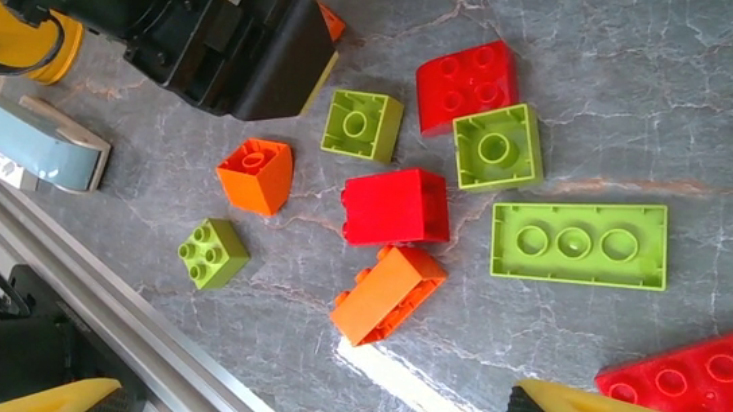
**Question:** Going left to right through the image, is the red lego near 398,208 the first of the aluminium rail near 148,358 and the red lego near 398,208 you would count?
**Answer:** no

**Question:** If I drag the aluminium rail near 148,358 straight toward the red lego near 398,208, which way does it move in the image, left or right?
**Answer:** right

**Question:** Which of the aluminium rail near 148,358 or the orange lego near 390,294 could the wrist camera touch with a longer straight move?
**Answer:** the aluminium rail

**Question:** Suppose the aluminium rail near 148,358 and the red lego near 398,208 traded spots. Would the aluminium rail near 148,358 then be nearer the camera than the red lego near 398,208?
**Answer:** yes

